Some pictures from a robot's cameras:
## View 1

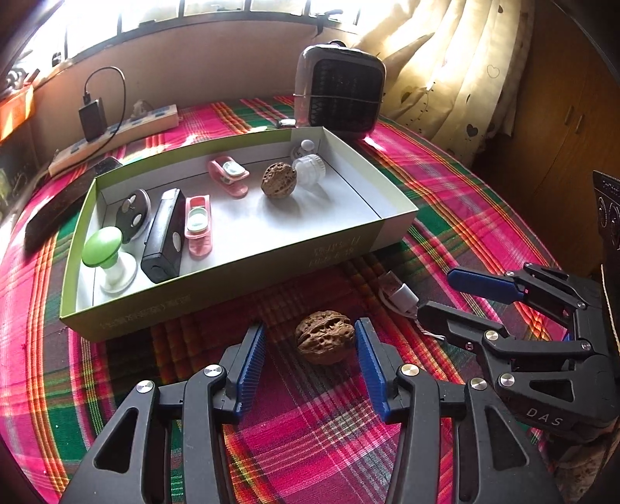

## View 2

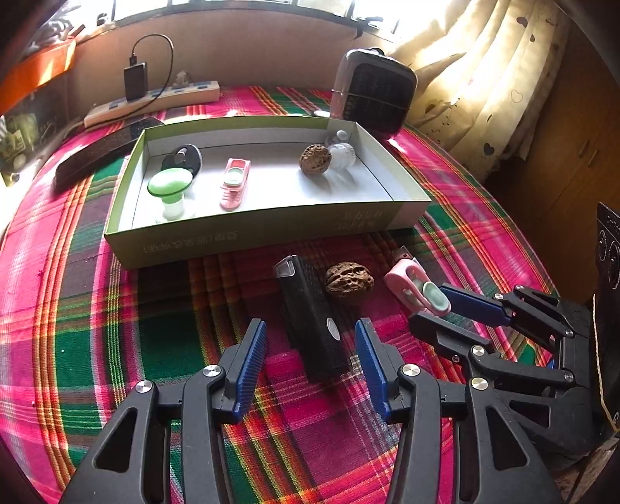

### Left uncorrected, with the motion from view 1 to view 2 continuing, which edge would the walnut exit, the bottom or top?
Bottom

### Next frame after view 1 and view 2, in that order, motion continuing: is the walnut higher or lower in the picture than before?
Lower

